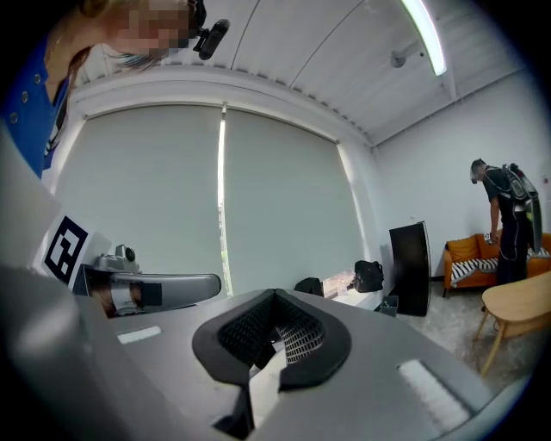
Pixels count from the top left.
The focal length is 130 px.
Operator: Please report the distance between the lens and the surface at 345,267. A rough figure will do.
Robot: It's roughly 138 centimetres from the lens.
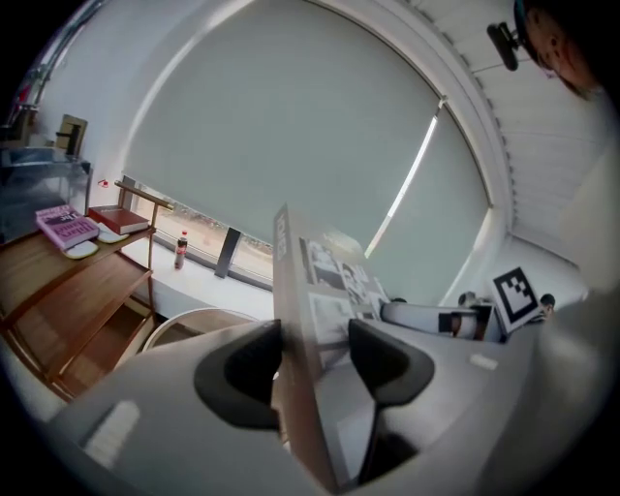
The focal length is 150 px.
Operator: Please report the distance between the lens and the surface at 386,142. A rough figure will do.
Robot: It's roughly 77 centimetres from the lens.
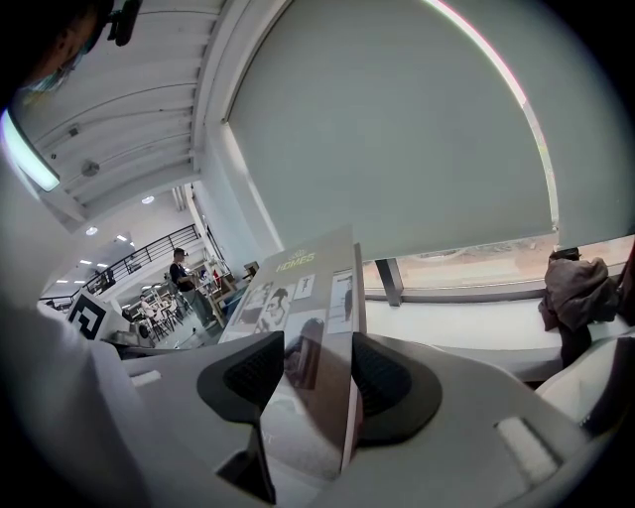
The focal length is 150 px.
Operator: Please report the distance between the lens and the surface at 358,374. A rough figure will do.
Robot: It's roughly 8 centimetres from the lens.
